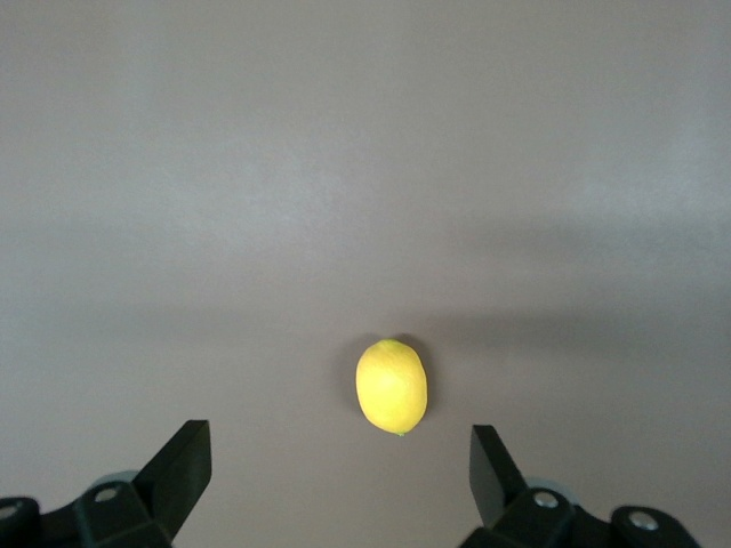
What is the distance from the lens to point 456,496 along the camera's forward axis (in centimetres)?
44.2

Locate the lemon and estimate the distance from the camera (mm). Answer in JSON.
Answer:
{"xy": [392, 386], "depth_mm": 373}

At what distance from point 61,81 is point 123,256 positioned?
0.583 ft

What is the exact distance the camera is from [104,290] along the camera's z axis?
450 mm

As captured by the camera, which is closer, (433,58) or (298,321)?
(433,58)

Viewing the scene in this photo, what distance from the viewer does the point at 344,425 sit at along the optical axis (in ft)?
1.457

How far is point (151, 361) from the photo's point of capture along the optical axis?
1.492 feet

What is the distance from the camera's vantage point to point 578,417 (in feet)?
1.378

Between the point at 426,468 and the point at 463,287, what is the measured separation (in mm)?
187

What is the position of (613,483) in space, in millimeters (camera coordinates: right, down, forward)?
(237, 198, 425)

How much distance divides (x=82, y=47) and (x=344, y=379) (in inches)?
16.04

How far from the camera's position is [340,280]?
16.76 inches

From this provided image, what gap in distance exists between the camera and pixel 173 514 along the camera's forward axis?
0.398 ft

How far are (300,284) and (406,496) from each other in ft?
0.784

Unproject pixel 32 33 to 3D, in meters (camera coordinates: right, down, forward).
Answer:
(-0.323, -0.236, 0.423)

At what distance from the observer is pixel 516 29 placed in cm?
38.2

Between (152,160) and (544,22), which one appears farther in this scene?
(152,160)

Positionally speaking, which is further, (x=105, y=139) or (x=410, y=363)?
(x=105, y=139)
